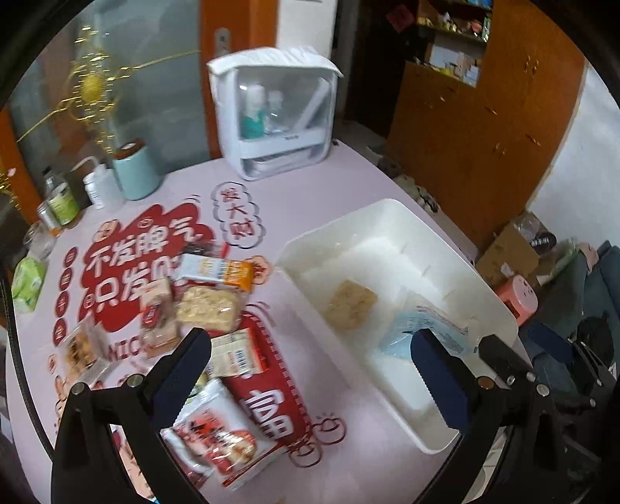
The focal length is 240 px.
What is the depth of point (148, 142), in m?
0.479
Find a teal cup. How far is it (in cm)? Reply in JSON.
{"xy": [136, 173], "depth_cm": 41.8}
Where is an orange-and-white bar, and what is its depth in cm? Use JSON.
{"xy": [217, 271], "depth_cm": 33.7}
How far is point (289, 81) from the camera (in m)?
0.388
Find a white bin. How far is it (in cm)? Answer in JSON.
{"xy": [391, 211], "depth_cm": 38.7}
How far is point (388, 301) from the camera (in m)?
0.355
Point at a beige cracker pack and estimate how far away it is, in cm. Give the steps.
Location: (351, 304)
Opposite edges: (332, 297), (366, 318)
Apparent size = √((366 - 332)² + (318 - 297)²) = 40 px
Actual size ≈ 5.6 cm
Distance from the camera = focal length × actual size / apparent size = 240 × 5.6 / 40 = 33.6 cm
